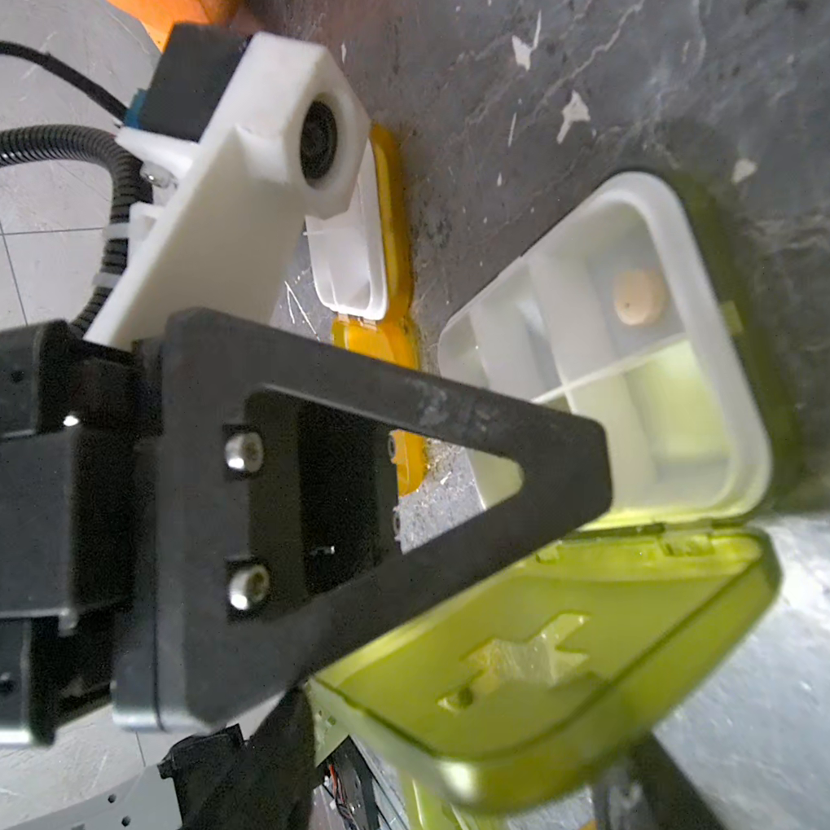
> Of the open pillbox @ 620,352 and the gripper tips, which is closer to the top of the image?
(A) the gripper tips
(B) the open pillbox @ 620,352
B
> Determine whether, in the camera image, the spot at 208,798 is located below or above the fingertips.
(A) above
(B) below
B
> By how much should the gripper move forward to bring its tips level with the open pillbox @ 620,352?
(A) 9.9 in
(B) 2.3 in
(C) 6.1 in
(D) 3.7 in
B
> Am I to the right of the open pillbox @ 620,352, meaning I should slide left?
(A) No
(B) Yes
A
